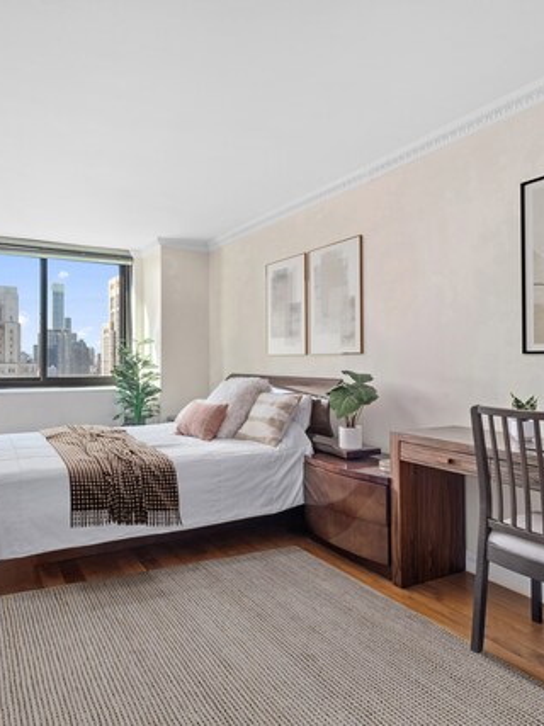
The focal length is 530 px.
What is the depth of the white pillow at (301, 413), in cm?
362.7
